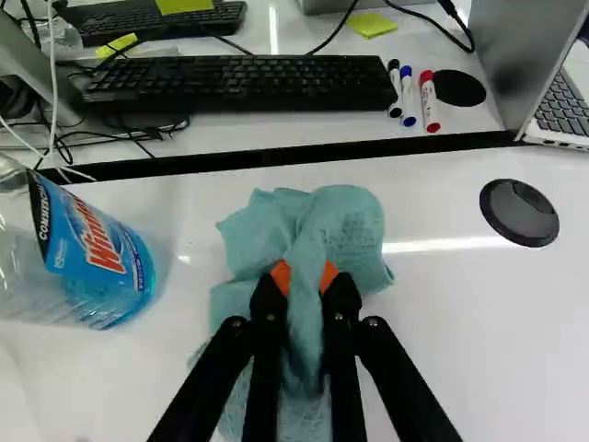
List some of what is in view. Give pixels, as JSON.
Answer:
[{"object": "clear bottle", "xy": [106, 263]}]

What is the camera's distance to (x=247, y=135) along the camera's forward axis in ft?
0.999

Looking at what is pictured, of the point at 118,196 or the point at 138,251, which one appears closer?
the point at 138,251

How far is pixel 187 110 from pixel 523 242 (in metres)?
0.446

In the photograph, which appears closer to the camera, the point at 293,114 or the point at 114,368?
the point at 114,368

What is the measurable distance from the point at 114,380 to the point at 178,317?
0.070 metres

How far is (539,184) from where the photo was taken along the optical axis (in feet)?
0.881

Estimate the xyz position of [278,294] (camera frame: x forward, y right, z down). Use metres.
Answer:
(0.135, -0.015, 0.039)

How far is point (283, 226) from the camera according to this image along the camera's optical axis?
16.7 centimetres

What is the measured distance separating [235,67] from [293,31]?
0.187m

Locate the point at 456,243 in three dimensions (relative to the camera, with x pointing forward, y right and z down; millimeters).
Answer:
(239, 168, 15)

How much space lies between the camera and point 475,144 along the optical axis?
0.980ft

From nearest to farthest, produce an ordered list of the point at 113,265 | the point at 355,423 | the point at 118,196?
the point at 355,423
the point at 113,265
the point at 118,196

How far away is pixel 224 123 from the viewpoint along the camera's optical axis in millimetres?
314

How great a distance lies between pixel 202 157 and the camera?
29.0cm

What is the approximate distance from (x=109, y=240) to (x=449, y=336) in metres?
0.308

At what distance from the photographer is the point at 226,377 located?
10.7 centimetres

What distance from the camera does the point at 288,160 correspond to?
0.292 metres
